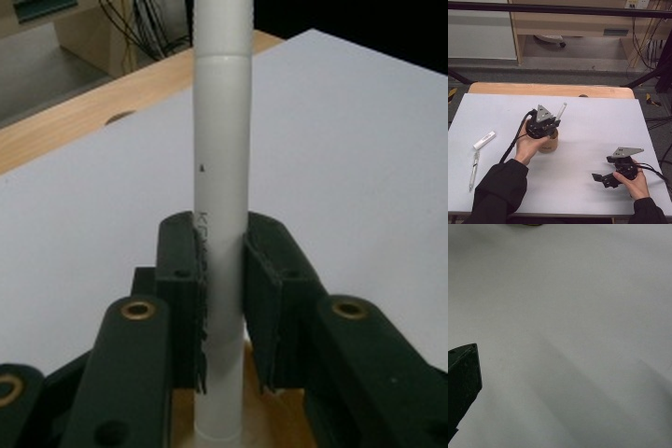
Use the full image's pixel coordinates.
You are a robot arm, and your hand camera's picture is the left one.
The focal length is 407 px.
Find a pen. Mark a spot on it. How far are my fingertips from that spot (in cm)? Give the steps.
Where the fingertips would meet: pixel (210, 251), depth ≈ 11.4 cm
Pen: pixel (221, 168), depth ≈ 8.7 cm
Forward = object depth - fingertip depth = 8.7 - 11.4 = -2.7 cm
Right of the fingertips ≈ 0.0 cm
Down from the fingertips ≈ -1.9 cm
Total distance = √(forward² + right² + down²) = √((-2.7)² + 0.0² + (-1.9)²) = 3.3 cm
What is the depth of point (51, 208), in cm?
28.4
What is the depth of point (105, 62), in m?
1.66
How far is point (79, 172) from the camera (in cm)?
30.9
